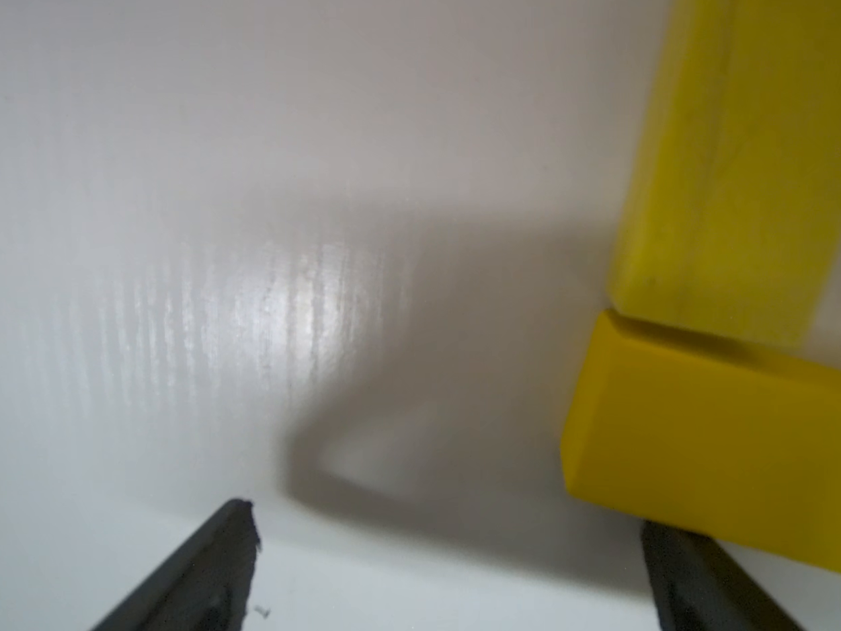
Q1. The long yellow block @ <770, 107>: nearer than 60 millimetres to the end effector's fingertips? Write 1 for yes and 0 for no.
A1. 0

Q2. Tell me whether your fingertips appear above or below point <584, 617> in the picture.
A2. The fingertips appear above point <584, 617> in the picture.

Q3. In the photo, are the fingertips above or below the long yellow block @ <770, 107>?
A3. In the photo, the fingertips are below the long yellow block @ <770, 107>.

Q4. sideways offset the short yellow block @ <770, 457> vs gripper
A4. It's 0.056 metres to the right.

